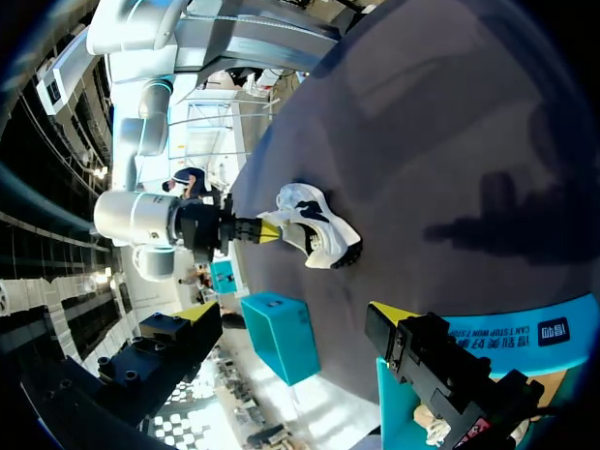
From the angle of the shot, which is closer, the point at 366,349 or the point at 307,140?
the point at 366,349

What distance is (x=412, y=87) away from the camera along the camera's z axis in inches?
10.13

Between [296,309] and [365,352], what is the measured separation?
0.892 ft

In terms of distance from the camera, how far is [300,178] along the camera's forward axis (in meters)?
0.58

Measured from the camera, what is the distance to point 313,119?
495 mm

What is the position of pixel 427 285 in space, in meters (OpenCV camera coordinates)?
(0.225, 0.106, 0.299)

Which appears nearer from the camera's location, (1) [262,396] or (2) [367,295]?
(2) [367,295]

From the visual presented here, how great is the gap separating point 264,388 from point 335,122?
6.31 metres

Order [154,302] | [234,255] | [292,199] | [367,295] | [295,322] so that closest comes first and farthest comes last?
[367,295]
[292,199]
[295,322]
[234,255]
[154,302]

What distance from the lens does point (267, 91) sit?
6.984 ft

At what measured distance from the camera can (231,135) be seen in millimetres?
3060

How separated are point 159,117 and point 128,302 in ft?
24.28

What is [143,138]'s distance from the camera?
1.432 ft

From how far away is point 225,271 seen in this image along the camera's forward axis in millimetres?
1675

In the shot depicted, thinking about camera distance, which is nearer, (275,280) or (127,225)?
(127,225)

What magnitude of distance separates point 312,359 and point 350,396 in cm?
20.2

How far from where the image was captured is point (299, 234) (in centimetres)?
45.6

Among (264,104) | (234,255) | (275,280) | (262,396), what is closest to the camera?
(275,280)

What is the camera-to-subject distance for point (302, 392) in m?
2.60

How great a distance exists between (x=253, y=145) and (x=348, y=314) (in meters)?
2.75

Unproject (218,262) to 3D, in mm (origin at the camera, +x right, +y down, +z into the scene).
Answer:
(-723, 334, 1692)

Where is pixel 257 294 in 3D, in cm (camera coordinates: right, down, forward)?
(-19.2, 32.0, 88.8)

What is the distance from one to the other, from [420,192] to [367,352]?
403mm
